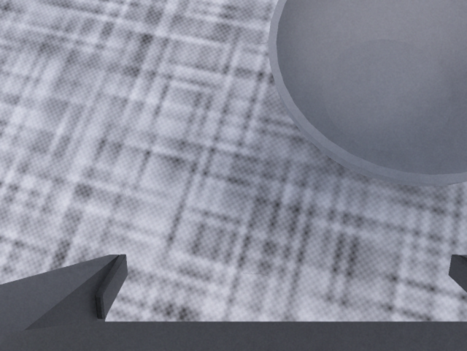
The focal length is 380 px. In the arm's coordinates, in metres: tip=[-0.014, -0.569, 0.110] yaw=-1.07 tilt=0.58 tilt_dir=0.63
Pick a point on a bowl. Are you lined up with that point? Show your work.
Bowl: pixel (377, 84)
Spot straight below the gripper: (279, 275)
Error right in the image ≈ 0.046 m
Error up in the image ≈ 0.084 m
Image right, in the arm's axes = (cos(yaw), sin(yaw)) = (cos(-1.07), sin(-1.07)) = (0.480, -0.877)
Image up, in the arm's axes = (-sin(yaw), cos(yaw)) = (0.877, 0.480)
Move = error right × image right + error up × image up = 0.046 × (0.480, -0.877) + 0.084 × (0.877, 0.480) = (0.096, 0.000) m
Goal = tip + move = (-0.014, -0.569) + (0.096, 0.000) = (0.082, -0.569) m
Distance to move = √(0.096² + 0.000²) = 0.096 m
Lined up (within 0.02 m)? 0.096 ≥ 0.02, so no
